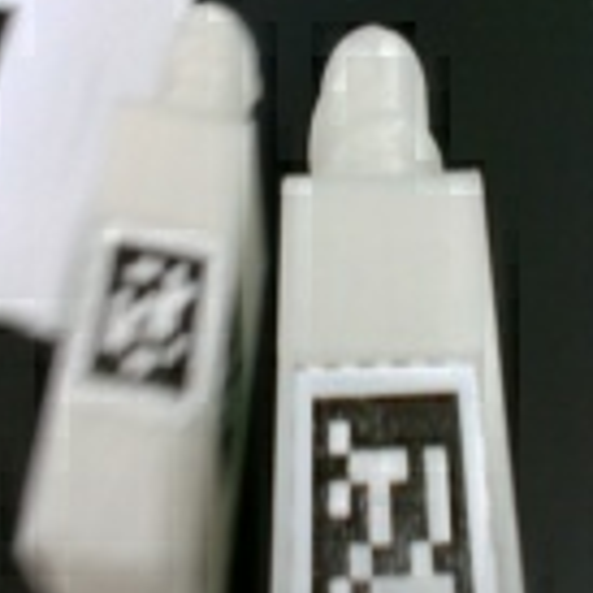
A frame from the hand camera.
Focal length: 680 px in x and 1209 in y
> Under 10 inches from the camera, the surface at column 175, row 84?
Yes.
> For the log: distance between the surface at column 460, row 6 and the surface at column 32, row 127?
5.0 inches.
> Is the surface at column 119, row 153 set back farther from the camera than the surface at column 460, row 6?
No.
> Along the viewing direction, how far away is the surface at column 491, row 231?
7.2 inches.
